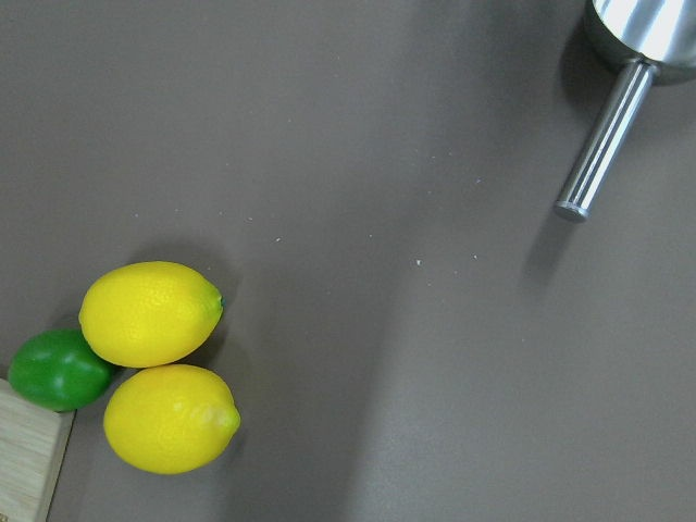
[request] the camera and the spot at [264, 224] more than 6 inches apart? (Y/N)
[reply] Y
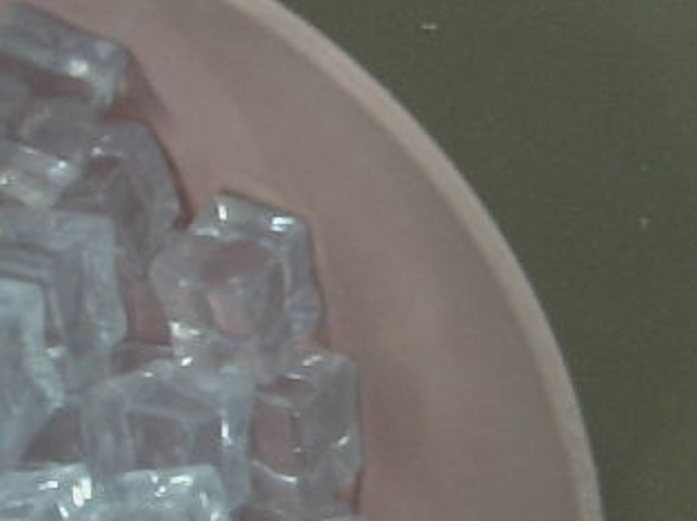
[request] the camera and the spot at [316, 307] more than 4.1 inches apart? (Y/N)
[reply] Y
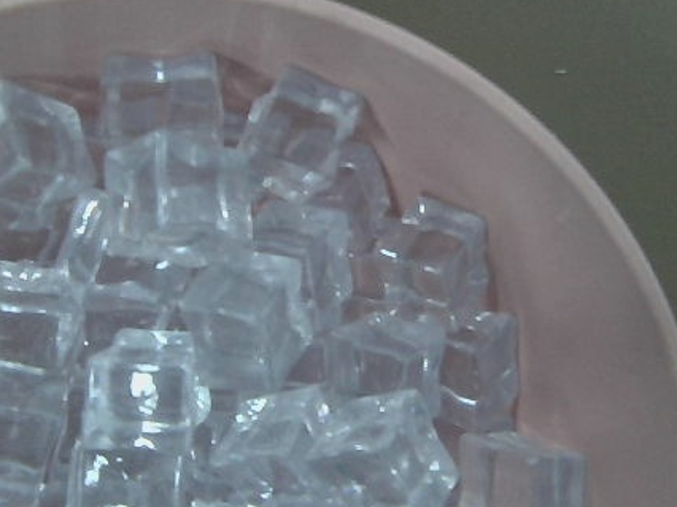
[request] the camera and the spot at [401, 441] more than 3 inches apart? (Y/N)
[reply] Y
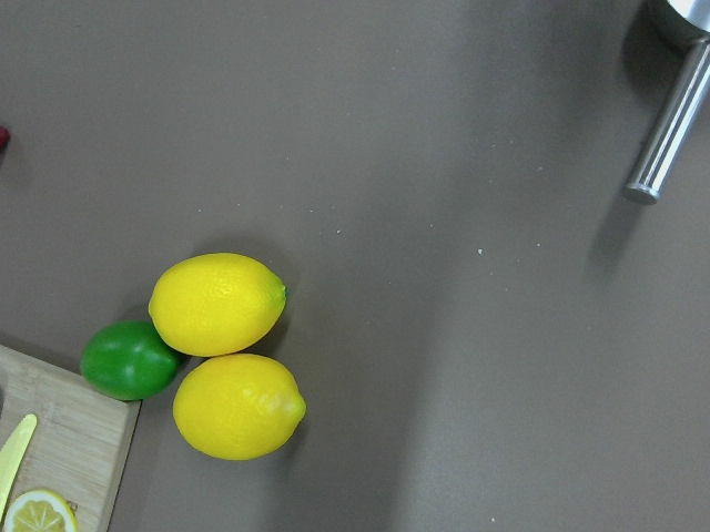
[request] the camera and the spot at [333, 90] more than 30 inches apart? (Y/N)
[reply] N
